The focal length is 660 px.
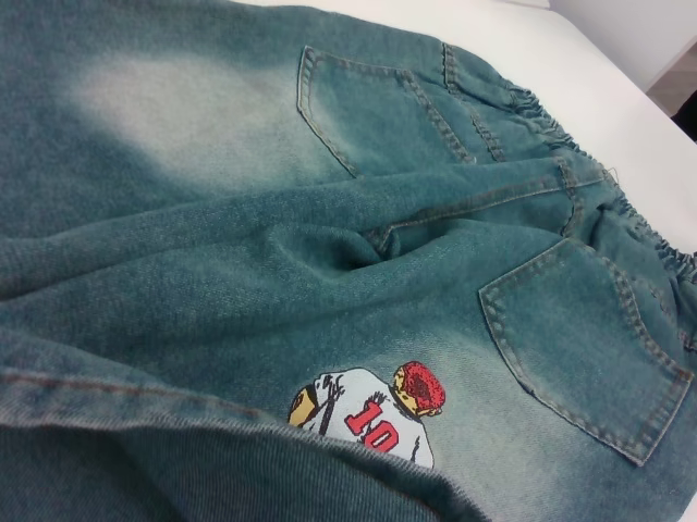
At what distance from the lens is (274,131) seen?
0.353 m

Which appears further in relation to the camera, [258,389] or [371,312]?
[371,312]

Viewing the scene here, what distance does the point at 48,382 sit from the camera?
0.185 meters

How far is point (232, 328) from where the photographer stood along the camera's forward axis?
0.243m

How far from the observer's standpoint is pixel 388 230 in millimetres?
318

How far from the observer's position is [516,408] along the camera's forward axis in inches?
12.07

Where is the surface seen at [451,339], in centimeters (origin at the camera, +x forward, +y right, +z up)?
(31.2, 5.2, -3.5)

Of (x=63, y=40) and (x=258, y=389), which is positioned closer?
(x=258, y=389)

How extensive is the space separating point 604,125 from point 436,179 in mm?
383

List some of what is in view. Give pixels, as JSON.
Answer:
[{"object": "hem", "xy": [164, 418]}]

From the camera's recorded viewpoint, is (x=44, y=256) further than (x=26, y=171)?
No

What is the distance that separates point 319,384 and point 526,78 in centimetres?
46.5

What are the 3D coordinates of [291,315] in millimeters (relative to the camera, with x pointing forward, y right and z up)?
(256, -19, -20)

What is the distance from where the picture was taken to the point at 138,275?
0.221m

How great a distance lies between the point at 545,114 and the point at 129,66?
33.4 centimetres

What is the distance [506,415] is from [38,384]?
0.199 metres

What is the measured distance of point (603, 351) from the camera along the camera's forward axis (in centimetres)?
36.5

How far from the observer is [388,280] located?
0.290 metres
